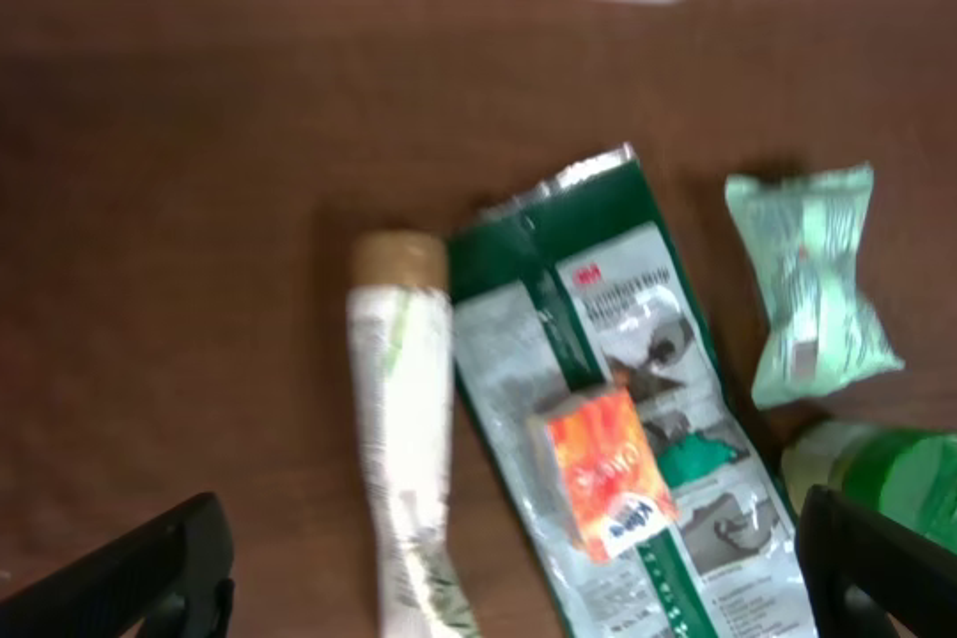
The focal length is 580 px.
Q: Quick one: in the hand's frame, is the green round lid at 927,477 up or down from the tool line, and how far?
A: 98 millimetres down
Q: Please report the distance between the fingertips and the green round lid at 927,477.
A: 238 millimetres
